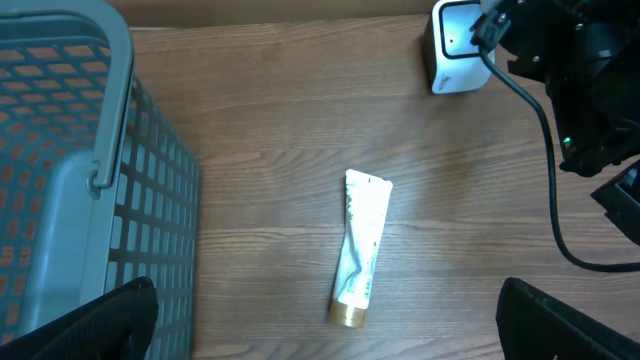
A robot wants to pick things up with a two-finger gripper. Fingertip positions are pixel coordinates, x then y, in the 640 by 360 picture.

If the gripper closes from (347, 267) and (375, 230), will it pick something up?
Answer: No

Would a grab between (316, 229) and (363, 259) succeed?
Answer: No

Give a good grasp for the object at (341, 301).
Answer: [[338, 242], [385, 248]]

